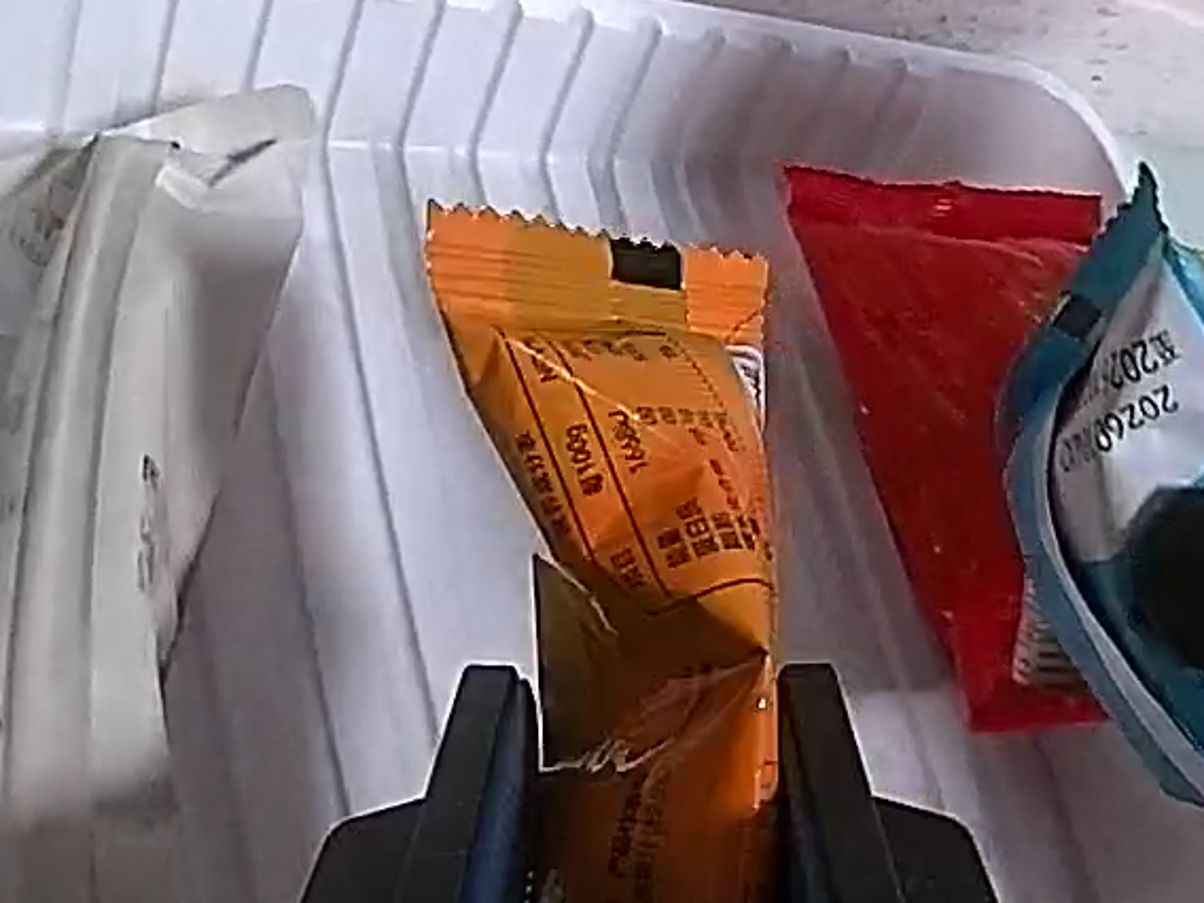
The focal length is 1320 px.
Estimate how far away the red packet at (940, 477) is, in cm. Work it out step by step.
True size ≈ 8.7 cm
Edge pixels: (939, 649), (943, 183)
Size in the image = sqrt((943 - 939)^2 + (649 - 183)^2) = 466 px
Depth = focal length * true size / size in the image = 1320 * 8.7 / 466 = 24.6 cm
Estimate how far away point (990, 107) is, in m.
0.282
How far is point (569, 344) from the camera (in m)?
0.118
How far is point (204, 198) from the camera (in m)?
0.161
